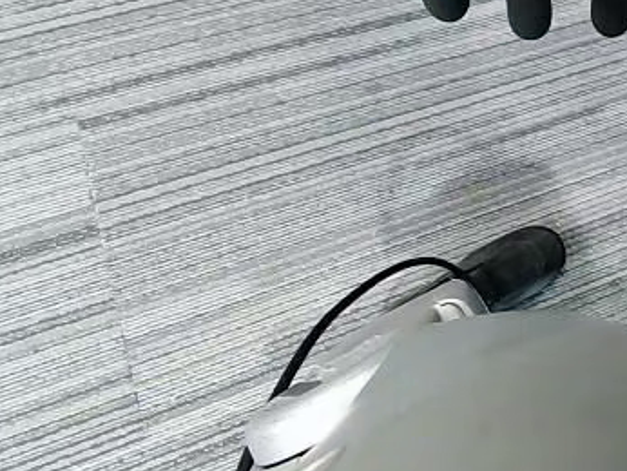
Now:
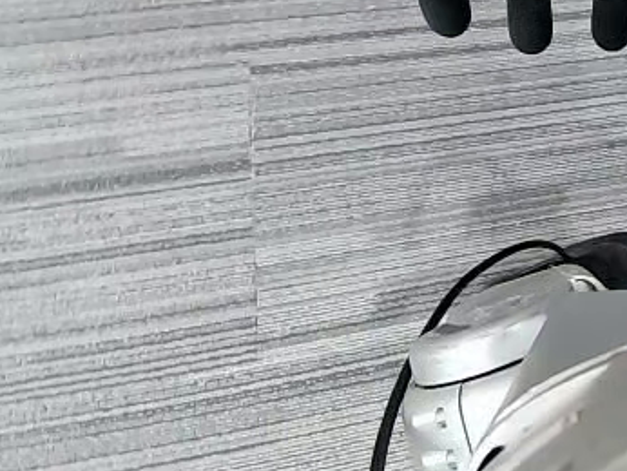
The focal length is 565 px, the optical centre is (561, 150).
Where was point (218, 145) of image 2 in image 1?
[56, 216]
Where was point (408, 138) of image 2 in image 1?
[276, 170]
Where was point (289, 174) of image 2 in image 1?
[144, 233]
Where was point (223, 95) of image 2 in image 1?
[53, 158]
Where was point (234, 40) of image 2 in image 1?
[55, 95]
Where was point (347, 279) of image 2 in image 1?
[231, 334]
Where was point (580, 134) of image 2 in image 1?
[468, 134]
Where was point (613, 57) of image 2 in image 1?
[489, 46]
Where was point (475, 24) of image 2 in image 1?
[333, 33]
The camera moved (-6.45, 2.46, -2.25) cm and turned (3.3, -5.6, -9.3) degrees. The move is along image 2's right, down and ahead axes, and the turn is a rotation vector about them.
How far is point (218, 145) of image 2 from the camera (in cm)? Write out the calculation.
Match in image 1: (56, 216)
Lens distortion: small
Corrected for the turn = (56, 216) rotated by (-3.3, 5.6, 9.3) degrees = (140, 170)
Disparity in x = 140 - 218 = -78 px
Pixels from centre = 140 - 561 = -421 px
Depth = (focal length * move right - pixels from centre * move ahead) / disparity = (565 * (-6.45) - (-421) * (-2.25)) / (-78) = (-3644.25 - 947.25) / (-78) = -4591.5 / (-78) = 58.9 cm
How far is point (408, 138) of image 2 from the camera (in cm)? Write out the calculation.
Match in image 1: (276, 170)
Lens distortion: small
Corrected for the turn = (276, 170) rotated by (-3.3, 5.6, 9.3) degrees = (340, 161)
Disparity in x = 340 - 408 = -68 px
Pixels from centre = 340 - 561 = -221 px
Depth = (focal length * move right - pixels from centre * move ahead) / disparity = (565 * (-6.45) - (-221) * (-2.25)) / (-68) = (-3644.25 - 497.25) / (-68) = -4141.5 / (-68) = 60.9 cm
